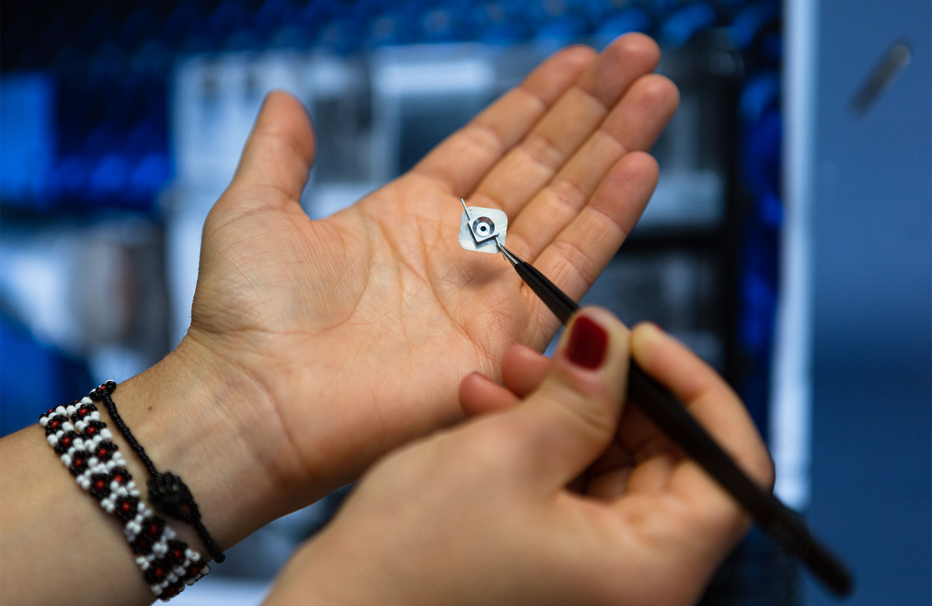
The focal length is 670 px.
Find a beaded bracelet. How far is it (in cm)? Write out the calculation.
Location: (119, 495)
Edge pixels: (59, 407), (182, 588)
Apparent span = sqrt((182 - 59)^2 + (588 - 407)^2) = 219 px
Actual span: about 6.2 cm
Distance = focal length * actual span / apparent span = 670 * 6.2 / 219 = 19.0 cm
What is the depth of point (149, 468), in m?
0.189
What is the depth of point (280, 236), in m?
0.218
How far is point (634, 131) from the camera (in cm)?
23.2
